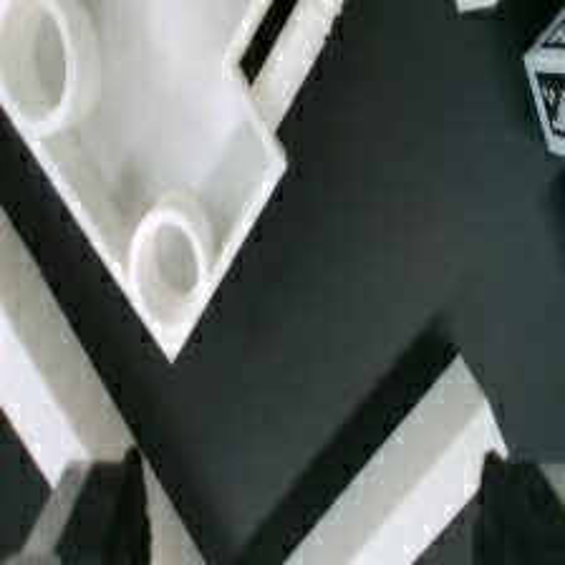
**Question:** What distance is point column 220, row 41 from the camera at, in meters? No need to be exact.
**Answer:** 0.18 meters

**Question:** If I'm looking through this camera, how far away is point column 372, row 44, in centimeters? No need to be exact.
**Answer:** 18 centimeters

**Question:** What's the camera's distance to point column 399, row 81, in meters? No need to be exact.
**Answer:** 0.19 meters

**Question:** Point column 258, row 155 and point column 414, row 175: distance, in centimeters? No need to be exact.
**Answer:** 8 centimeters

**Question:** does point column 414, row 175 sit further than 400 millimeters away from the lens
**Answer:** no

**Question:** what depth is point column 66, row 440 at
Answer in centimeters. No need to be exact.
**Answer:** 19 centimeters

